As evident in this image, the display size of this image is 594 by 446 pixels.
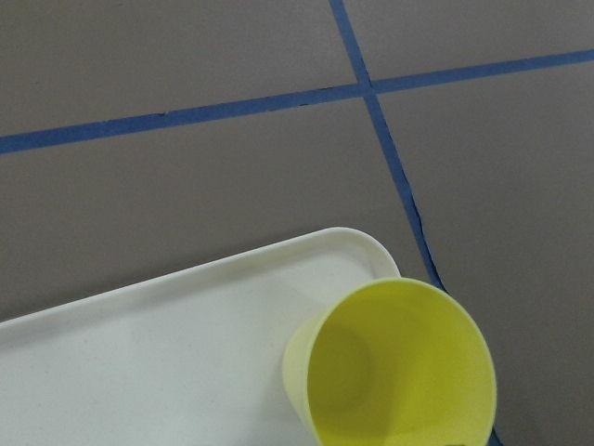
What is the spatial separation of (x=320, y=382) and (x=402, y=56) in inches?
8.88

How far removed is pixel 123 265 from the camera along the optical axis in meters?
0.23

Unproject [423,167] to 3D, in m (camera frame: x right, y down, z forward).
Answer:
(0.084, -0.038, 0.286)

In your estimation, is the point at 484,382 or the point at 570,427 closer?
the point at 484,382

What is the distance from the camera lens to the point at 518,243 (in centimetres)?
28.9

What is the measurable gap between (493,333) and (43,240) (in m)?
0.26

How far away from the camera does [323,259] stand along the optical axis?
0.25m

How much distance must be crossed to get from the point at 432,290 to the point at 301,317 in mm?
79

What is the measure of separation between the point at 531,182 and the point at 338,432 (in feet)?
0.71

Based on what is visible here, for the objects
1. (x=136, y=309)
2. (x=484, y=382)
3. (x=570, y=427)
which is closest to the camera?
(x=484, y=382)

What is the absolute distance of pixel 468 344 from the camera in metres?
0.20

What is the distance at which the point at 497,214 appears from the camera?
29.1 centimetres

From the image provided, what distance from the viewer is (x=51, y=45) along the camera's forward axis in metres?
0.25

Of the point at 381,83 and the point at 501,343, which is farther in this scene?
the point at 381,83

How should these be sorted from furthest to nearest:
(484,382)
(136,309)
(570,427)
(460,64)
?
(460,64) > (570,427) > (136,309) > (484,382)

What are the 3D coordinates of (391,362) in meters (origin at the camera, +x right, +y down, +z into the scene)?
(0.050, 0.074, 0.231)

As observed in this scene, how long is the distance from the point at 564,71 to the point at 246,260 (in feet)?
0.98

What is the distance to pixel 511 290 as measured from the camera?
0.28 meters

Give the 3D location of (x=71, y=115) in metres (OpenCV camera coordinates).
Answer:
(-0.125, -0.061, 0.238)

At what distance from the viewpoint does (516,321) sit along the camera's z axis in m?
0.27

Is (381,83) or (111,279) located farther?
(381,83)

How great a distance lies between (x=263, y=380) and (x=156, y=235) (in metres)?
0.10

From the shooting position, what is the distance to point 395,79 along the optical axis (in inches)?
11.76
